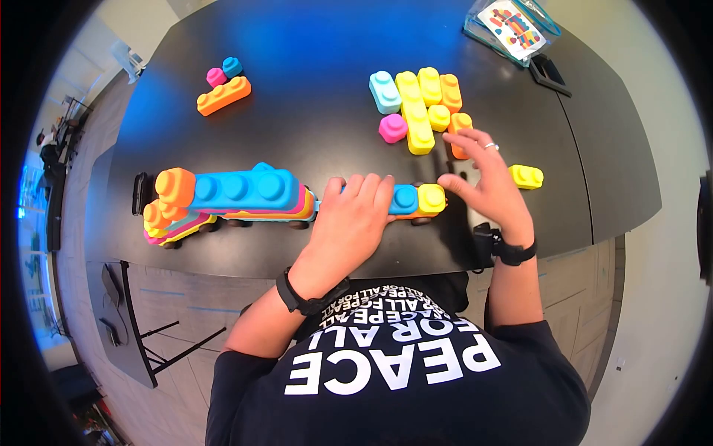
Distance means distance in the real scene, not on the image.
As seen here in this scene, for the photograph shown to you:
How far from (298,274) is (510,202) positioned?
0.997ft

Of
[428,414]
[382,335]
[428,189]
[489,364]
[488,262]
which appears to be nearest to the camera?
[428,414]

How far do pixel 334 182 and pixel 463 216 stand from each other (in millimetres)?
251

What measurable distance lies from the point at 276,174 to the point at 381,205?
0.452 feet

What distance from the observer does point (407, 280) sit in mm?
472

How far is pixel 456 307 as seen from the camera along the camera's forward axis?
54.2cm

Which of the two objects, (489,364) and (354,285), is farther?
(354,285)

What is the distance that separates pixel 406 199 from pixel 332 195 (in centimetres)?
10.6

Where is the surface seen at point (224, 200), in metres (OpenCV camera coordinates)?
(-0.169, -0.032, 0.231)

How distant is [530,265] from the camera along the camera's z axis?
11.38 inches

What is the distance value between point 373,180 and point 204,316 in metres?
1.32

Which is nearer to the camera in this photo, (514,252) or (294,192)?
(294,192)

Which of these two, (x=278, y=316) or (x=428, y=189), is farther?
(x=428, y=189)

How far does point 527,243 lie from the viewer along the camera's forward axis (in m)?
0.28

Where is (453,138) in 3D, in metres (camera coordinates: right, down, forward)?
(0.130, -0.135, 0.312)

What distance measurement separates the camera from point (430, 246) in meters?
0.40

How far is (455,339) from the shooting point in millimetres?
229

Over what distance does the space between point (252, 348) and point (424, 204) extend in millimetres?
342

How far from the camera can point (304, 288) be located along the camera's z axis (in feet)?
0.93

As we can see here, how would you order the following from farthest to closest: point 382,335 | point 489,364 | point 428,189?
point 428,189
point 382,335
point 489,364

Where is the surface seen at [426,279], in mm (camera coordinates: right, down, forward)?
(130, 115, 489)

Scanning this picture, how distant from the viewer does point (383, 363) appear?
0.693ft

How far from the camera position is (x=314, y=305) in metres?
0.30
